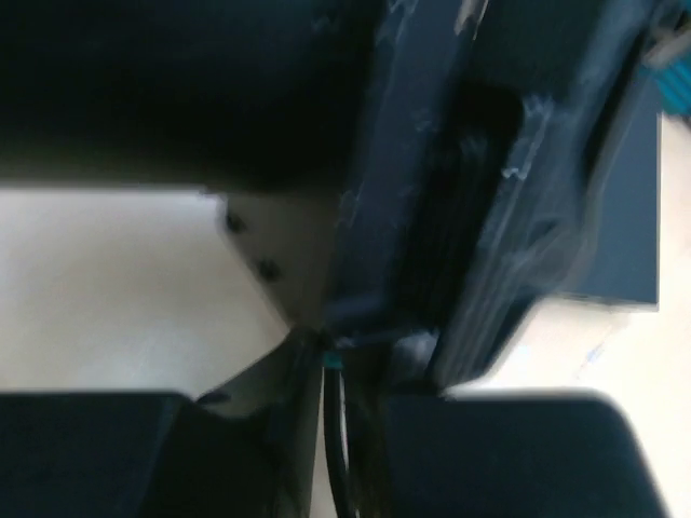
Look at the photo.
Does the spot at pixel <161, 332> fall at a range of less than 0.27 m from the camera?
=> yes
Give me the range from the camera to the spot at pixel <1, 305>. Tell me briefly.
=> 0.150 m, roughly.
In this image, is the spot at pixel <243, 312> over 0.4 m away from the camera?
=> no
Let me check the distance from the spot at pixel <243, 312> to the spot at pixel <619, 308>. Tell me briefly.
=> The distance is about 0.166 m.
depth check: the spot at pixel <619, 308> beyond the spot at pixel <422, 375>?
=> yes
